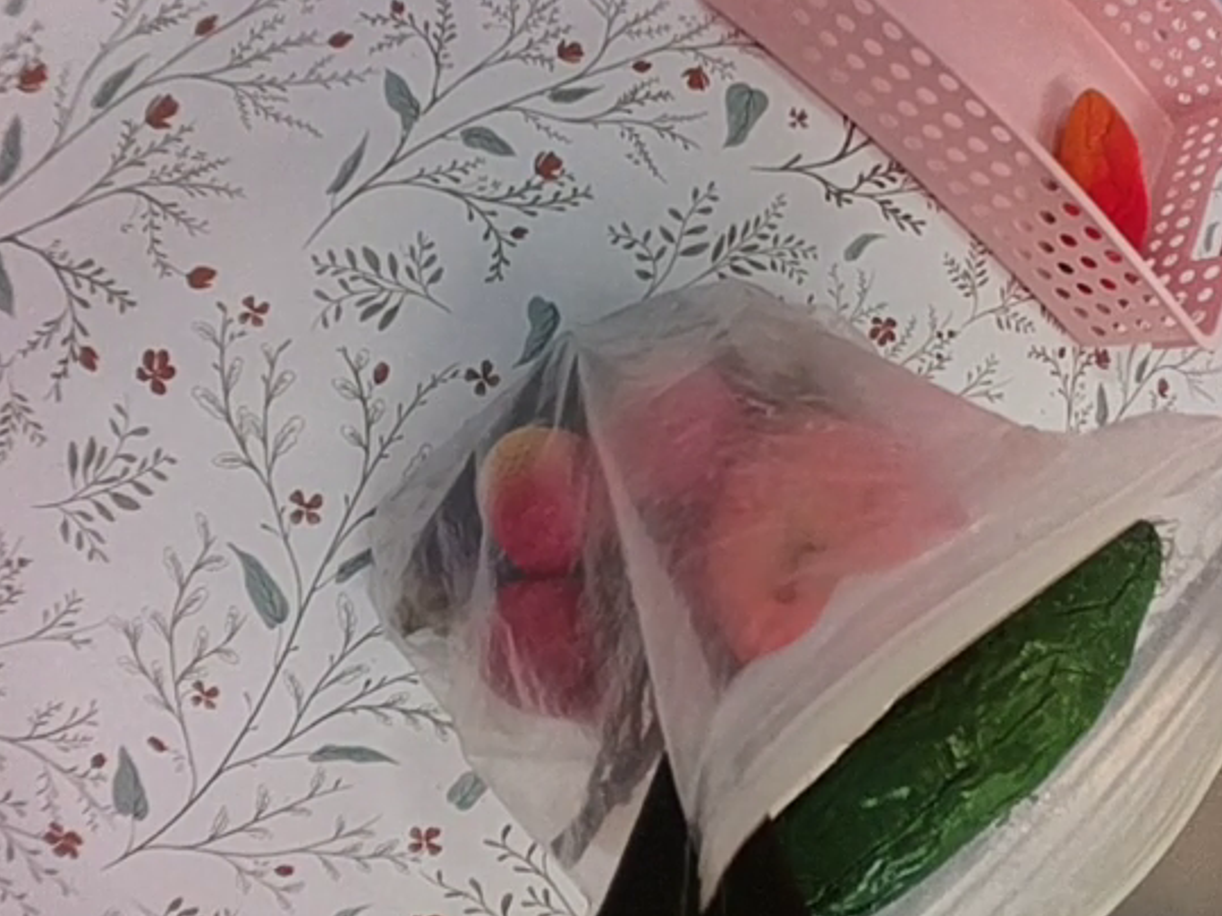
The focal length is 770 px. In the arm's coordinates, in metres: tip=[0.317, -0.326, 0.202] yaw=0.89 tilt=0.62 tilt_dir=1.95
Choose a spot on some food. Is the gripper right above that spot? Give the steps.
Food: at (1098, 153)
Where the gripper would land: (530, 567)
Gap right in the picture ≈ 0.265 m
Gap up in the picture ≈ 0.190 m
Picture right, in the arm's axes = (cos(yaw), sin(yaw)) = (cos(0.89), sin(0.89)) = (0.629, 0.777)
Picture up, in the arm's axes = (-sin(yaw), cos(yaw)) = (-0.777, 0.629)
Move = gap right × picture right + gap up × picture up = 0.265 × (0.629, 0.777) + 0.190 × (-0.777, 0.629) = (0.019, 0.325) m
New position = tip + move = (0.317, -0.326) + (0.019, 0.325) = (0.336, -0.001) m
Length of the move = √(0.019² + 0.325²) = 0.326 m
Lined up (within 0.02 m)? 0.326 ≥ 0.02, so no
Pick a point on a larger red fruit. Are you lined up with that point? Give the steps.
Larger red fruit: at (549, 509)
Where the gripper would land: (530, 567)
Gap right in the picture ≈ -0.005 m, ignoring height (the point only appears right of the landing spot because of the viewpoint)
Gap up in the picture ≈ 0.029 m
Picture right, in the arm's axes = (cos(yaw), sin(yaw)) = (cos(0.89), sin(0.89)) = (0.629, 0.777)
Picture up, in the arm's axes = (-sin(yaw), cos(yaw)) = (-0.777, 0.629)
Move = gap right × picture right + gap up × picture up = -0.005 × (0.629, 0.777) + 0.029 × (-0.777, 0.629) = (-0.026, 0.014) m
New position = tip + move = (0.317, -0.326) + (-0.026, 0.014) = (0.291, -0.312) m
Length of the move = √((-0.026)² + 0.014²) = 0.030 m
Lined up (within 0.02 m)? 0.030 ≥ 0.02, so no
